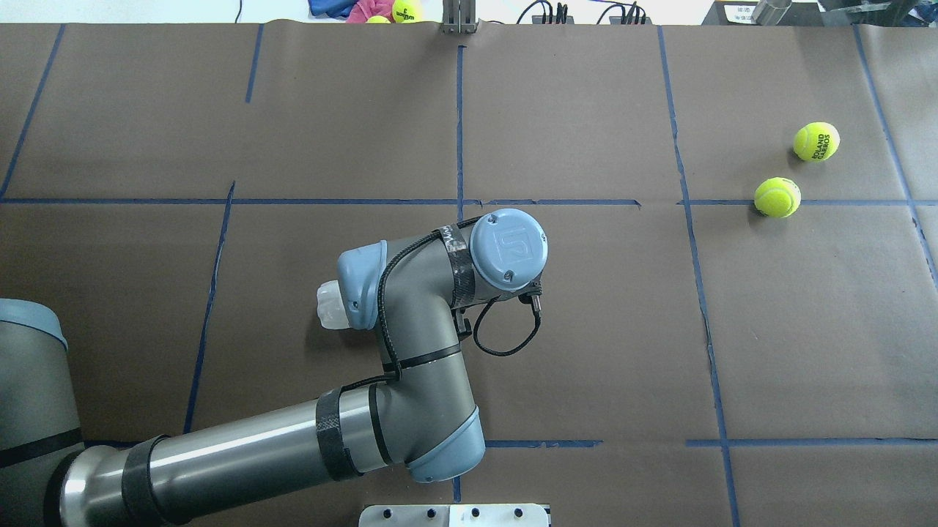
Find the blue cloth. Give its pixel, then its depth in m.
(339, 9), 1.171 m
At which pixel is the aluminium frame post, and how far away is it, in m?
(458, 16), 0.990 m
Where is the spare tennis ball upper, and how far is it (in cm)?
(403, 11), 112.4 cm
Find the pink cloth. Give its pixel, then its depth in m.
(363, 9), 1.159 m
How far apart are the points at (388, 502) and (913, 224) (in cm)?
98.7
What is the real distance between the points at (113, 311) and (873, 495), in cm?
118.2
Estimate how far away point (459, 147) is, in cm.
93.6
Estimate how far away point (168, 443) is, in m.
0.46
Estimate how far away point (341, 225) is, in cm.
88.5
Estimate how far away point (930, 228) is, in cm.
88.8
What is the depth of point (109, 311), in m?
0.82
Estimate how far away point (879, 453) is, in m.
0.76
